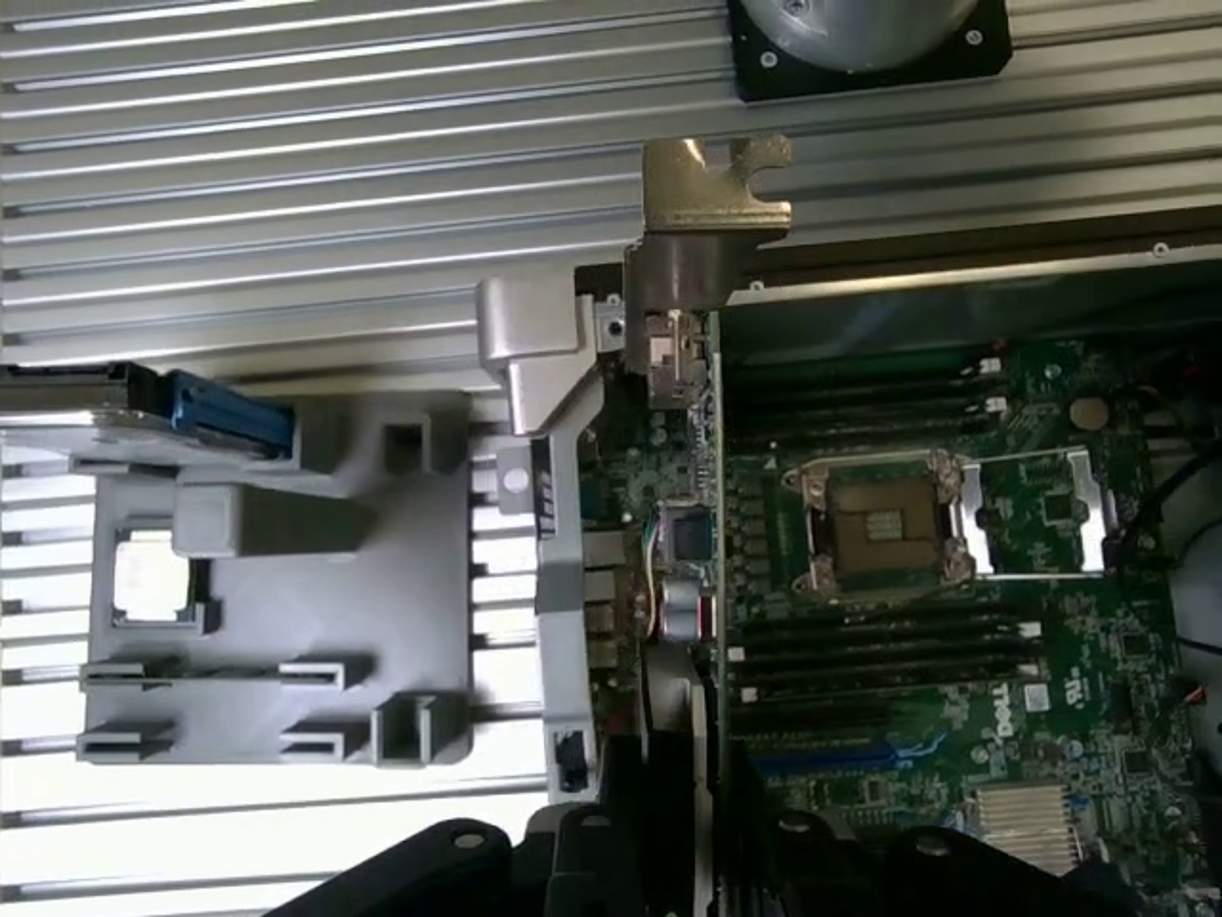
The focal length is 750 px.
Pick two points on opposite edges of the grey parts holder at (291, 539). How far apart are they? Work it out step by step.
Real size: about 21.7 cm
Edge pixels: (94, 579), (468, 579)
Size in pixels = 468 - 94 = 374 px
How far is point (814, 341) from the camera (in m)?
0.38
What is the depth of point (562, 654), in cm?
25.0
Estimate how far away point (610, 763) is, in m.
0.13
